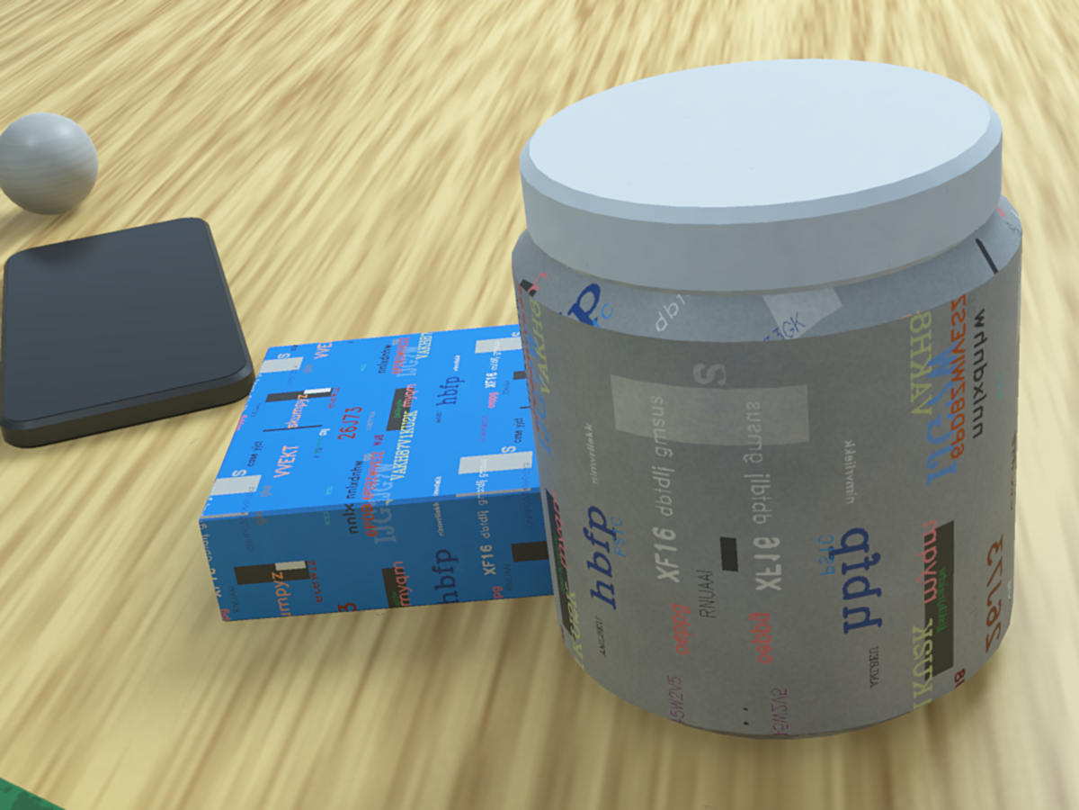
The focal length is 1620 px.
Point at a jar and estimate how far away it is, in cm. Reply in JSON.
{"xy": [775, 389], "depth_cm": 25.1}
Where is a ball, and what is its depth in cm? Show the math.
Pixel: (47, 163)
Opposite edges: (49, 113), (49, 214)
Size in the image = 214 - 113 = 101 px
Physical size ≈ 3.6 cm
Distance = focal length * physical size / size in the image = 1620 * 3.6 / 101 = 57.7 cm
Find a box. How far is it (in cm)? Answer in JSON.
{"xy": [380, 479], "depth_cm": 33.8}
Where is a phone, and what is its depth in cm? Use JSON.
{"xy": [118, 334], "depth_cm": 47.1}
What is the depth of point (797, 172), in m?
0.25
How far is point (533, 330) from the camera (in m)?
0.28
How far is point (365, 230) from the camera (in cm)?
54.8
